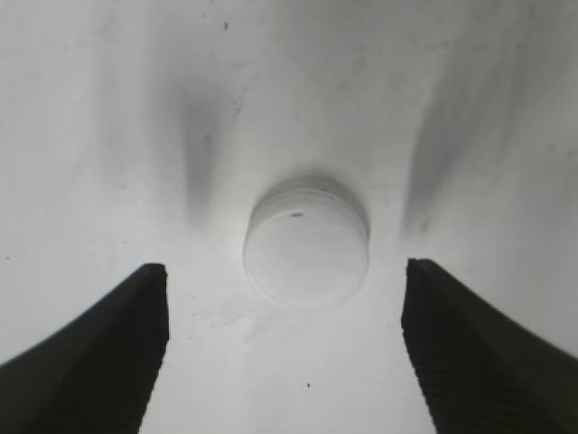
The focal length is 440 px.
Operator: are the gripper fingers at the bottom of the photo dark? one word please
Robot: yes
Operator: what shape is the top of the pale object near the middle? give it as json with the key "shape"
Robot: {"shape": "round"}
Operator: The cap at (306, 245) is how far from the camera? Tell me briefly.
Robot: The cap at (306, 245) appears at a camera distance of 0.136 m.
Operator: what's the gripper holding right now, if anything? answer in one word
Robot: nothing
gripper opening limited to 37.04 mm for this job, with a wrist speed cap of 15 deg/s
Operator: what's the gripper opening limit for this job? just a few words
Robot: 37.04 mm
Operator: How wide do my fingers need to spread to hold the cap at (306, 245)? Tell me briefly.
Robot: A gripper closing on the cap at (306, 245) needs an opening of about 0.039 m.
